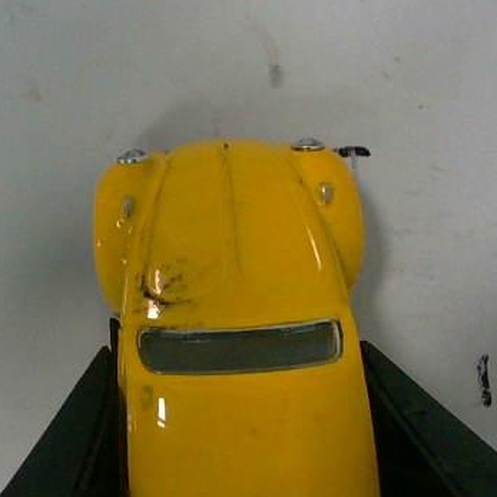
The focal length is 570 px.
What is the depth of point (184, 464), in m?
0.074
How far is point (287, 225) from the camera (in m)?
0.087
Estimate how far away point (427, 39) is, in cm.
12.4
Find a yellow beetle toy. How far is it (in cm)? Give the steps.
Location: (235, 357)
Opposite edges: (117, 367), (359, 349)
Span in the image = √((359 − 117)² + (367 − 349)²) = 243 px
True span ≈ 3.4 cm
Depth = focal length × true span ÷ span in the image = 570 × 3.4 ÷ 243 = 8.0 cm
